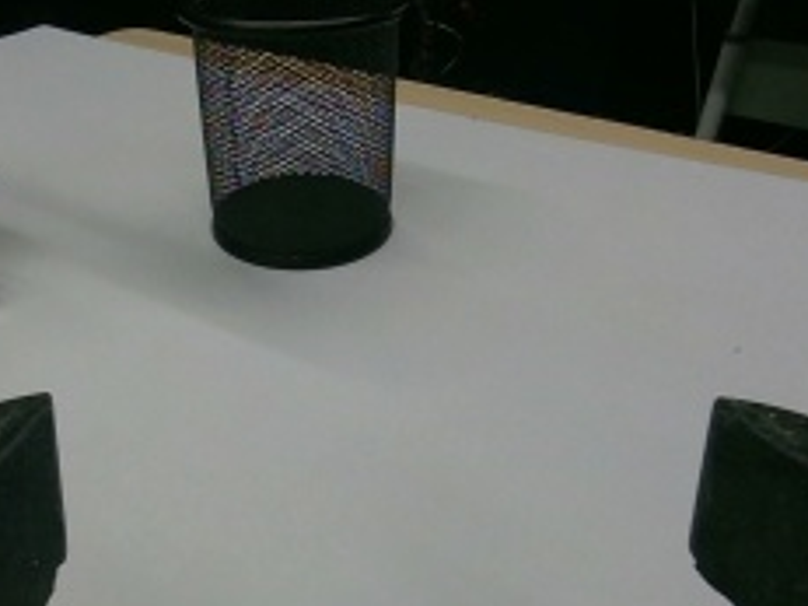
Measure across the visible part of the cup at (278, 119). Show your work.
True size ≈ 7.7 cm
Edges: (201, 119), (393, 119)
Size in pixels = 393 − 201 = 192 px
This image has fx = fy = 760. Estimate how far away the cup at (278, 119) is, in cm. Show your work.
Depth = focal length × true size ÷ size in pixels = 760 × 7.7 ÷ 192 = 30.5 cm
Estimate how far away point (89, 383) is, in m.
0.268
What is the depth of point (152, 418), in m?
0.253
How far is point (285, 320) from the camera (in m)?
0.295
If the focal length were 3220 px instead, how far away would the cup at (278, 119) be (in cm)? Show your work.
Depth = focal length × true size ÷ size in pixels = 3220 × 7.7 ÷ 192 = 129.1 cm
